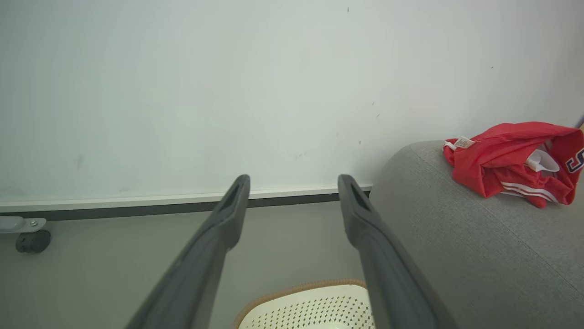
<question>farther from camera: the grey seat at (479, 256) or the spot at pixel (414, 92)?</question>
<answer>The spot at pixel (414, 92)</answer>
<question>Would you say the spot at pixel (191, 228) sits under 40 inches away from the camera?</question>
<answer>Yep</answer>
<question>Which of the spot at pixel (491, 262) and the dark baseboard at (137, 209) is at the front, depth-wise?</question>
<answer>The spot at pixel (491, 262)</answer>
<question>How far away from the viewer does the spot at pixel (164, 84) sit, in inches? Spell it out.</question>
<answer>Nineteen inches</answer>
